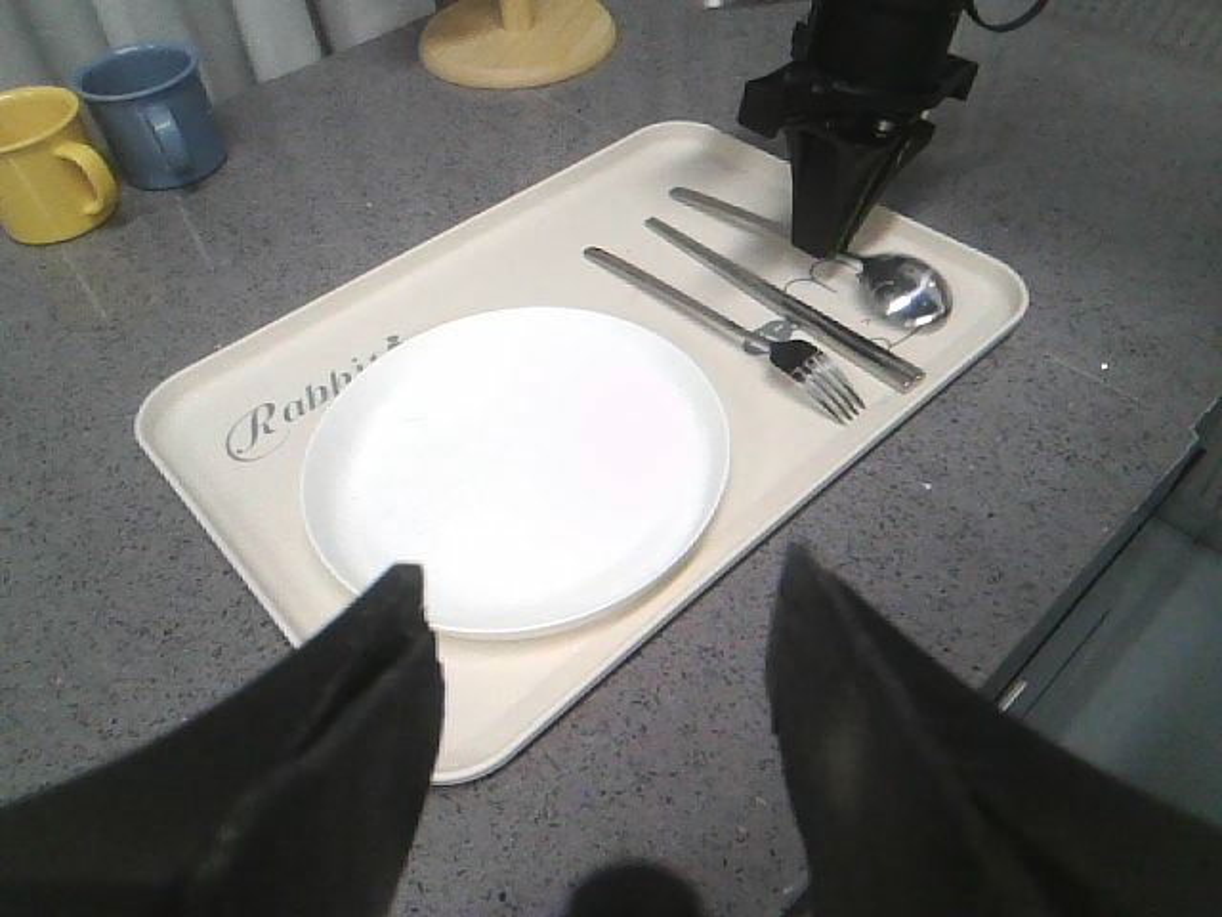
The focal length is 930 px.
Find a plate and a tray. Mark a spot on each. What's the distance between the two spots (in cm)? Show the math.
Plate: pixel (514, 469), depth ≈ 41.3 cm
Tray: pixel (228, 488), depth ≈ 42.1 cm
Offset across the image ≈ 12.9 cm
Depth offset = 42.1 - 41.3 = 0.8 cm
Distance = sqrt(offset across the image^2 + depth offset^2) = sqrt(12.9^2 + 0.8^2) = 12.9 cm
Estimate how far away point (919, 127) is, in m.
0.452
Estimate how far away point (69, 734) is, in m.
0.347
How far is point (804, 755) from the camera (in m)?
0.106
